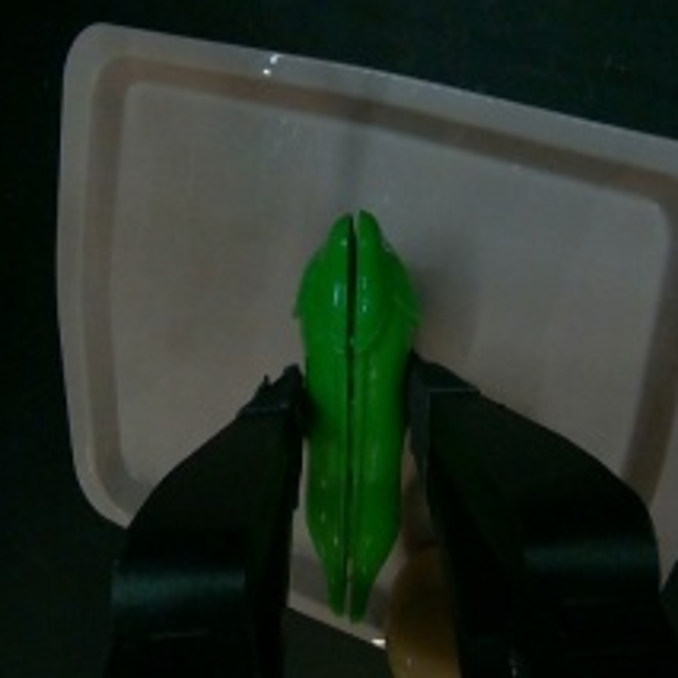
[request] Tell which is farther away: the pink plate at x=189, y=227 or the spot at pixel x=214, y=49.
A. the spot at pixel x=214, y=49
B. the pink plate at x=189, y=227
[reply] B
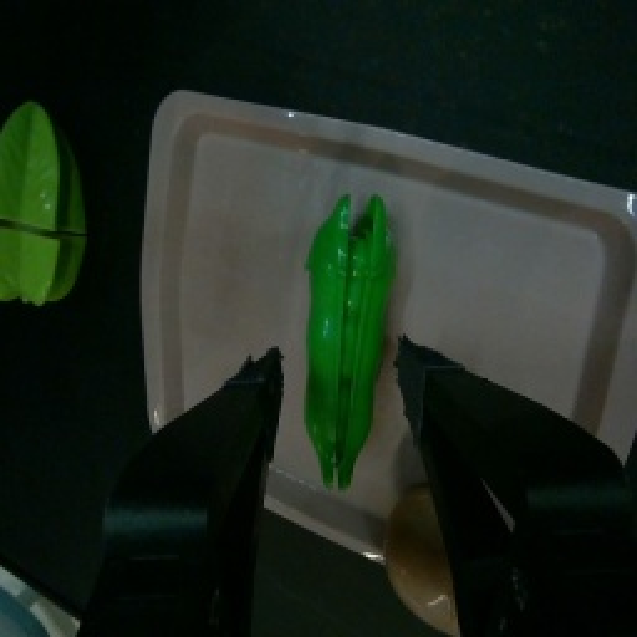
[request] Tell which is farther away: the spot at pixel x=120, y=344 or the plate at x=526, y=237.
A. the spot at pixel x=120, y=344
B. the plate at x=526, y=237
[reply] A
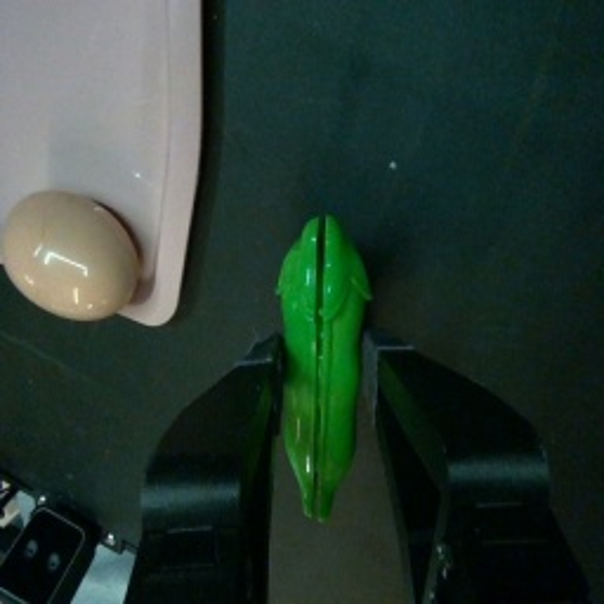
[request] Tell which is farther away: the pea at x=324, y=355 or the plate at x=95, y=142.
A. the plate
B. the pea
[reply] A
